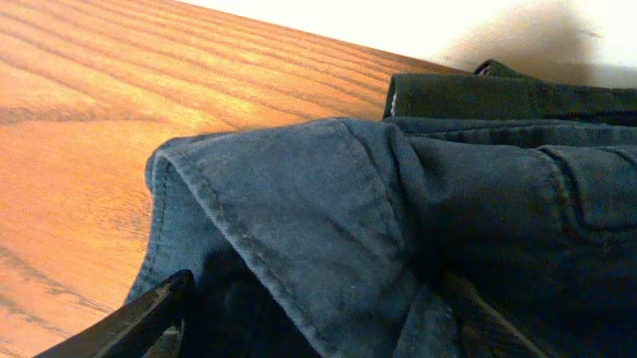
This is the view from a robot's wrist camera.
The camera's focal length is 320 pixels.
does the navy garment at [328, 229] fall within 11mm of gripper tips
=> no
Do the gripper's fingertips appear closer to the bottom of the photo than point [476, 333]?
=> no
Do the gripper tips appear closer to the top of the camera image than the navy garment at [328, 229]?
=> no
